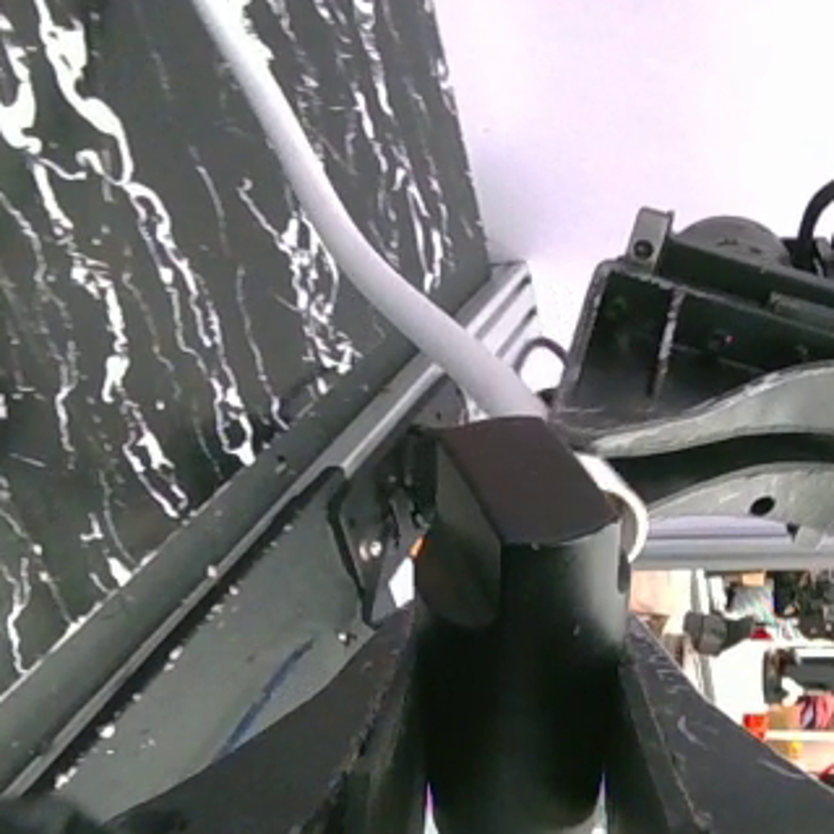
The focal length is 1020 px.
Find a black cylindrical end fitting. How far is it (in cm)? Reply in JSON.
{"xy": [517, 561], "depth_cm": 10.2}
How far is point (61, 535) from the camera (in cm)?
39.2
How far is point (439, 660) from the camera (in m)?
0.116
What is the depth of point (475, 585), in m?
0.109
